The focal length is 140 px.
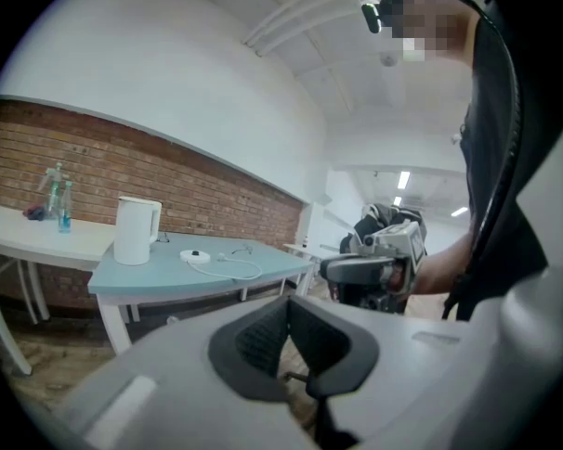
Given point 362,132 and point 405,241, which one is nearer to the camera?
point 405,241

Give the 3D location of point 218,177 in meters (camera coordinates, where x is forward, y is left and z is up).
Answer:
(1.197, 0.577, 0.440)

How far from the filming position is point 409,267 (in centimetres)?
15.5

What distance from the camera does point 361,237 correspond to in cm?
73.0

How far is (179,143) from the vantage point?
2.754 feet

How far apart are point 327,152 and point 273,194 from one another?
131.8 centimetres

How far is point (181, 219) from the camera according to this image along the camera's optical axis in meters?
1.00

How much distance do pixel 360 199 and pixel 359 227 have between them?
5.03 m

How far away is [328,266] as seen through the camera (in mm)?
163

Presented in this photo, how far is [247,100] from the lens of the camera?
1.10 m

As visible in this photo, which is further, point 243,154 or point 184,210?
point 243,154

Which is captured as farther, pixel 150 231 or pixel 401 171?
pixel 401 171

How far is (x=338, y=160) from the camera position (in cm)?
208.5

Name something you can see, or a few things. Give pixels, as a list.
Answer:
- kettle [136, 229]

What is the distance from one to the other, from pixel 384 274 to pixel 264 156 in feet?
4.95

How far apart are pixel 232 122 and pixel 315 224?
75.32 inches

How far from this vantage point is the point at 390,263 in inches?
6.54

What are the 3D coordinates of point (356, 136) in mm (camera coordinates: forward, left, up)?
(1912, -1212, 1437)
